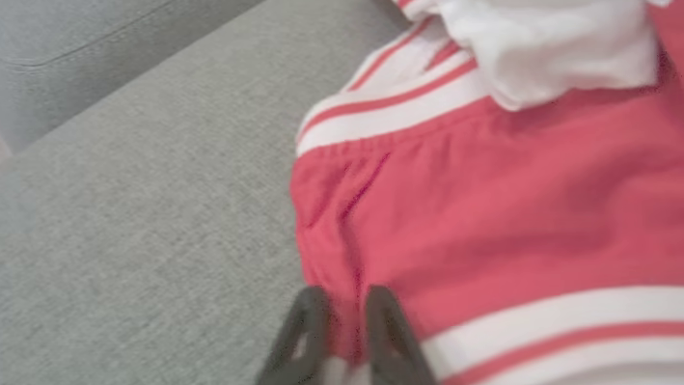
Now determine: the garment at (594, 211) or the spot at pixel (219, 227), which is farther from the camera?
spot at pixel (219, 227)

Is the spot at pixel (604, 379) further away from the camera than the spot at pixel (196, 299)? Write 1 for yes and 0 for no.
0

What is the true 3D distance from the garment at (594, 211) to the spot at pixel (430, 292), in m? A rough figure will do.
0.04

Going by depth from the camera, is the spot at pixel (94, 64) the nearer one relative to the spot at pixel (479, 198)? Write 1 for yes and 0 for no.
0

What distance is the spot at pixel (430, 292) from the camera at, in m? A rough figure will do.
0.10

